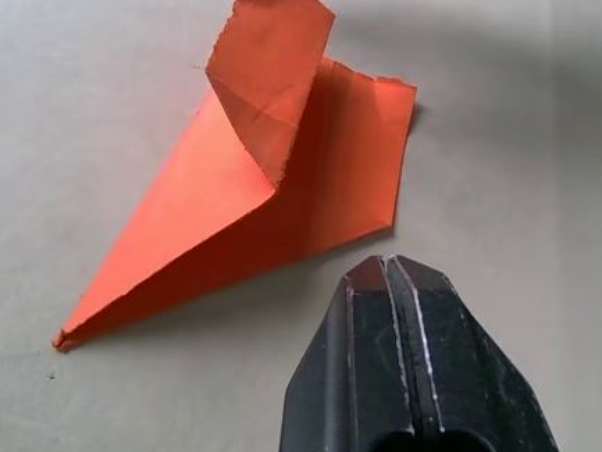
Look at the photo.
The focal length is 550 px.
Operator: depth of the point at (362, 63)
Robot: 234 mm
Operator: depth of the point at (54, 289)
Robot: 141 mm
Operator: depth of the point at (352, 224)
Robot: 178 mm
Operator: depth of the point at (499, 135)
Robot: 228 mm
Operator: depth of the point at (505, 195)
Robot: 205 mm
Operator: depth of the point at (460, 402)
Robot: 59 mm
